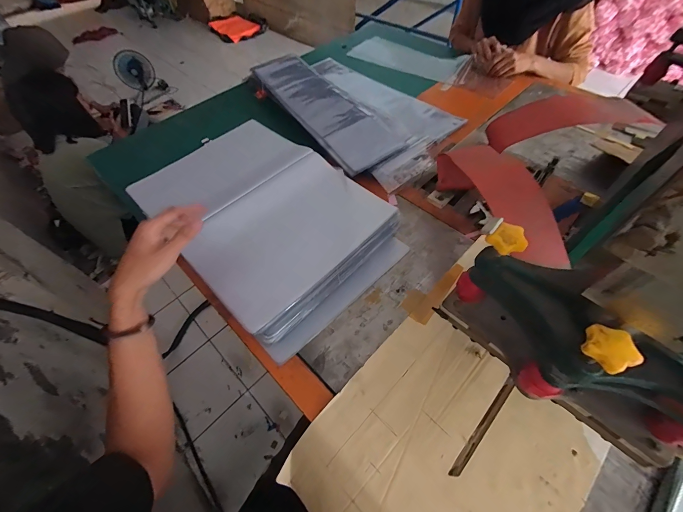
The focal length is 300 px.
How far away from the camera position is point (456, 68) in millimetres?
984

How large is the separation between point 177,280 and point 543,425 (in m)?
1.398

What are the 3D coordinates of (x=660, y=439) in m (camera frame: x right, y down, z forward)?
(0.315, 0.181, 0.298)

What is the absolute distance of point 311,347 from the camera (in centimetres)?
49.5

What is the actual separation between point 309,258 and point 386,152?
299 mm

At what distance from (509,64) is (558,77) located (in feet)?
0.680

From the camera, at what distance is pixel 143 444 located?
1.230ft

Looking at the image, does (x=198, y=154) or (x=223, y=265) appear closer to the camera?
(x=223, y=265)

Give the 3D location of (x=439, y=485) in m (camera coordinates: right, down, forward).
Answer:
(0.124, 0.291, 0.382)

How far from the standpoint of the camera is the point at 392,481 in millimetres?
391

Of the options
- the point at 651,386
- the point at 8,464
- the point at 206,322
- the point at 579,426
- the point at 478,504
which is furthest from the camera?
the point at 206,322

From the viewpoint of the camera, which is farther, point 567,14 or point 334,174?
point 567,14

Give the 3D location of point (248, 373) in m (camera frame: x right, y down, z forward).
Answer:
(-0.381, 0.481, 1.226)

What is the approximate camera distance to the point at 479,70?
3.252 feet

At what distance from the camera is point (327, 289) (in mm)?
516

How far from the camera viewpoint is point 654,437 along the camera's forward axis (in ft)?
0.989

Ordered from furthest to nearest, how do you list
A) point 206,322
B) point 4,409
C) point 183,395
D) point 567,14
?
point 206,322 > point 183,395 > point 567,14 > point 4,409

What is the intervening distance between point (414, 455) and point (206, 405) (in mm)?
1042

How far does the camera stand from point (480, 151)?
0.513 m

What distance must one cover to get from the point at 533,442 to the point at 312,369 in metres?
0.323

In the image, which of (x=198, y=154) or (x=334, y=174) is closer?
(x=334, y=174)

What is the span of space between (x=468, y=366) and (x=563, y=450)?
14.9 centimetres

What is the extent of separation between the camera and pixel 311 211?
0.573 meters
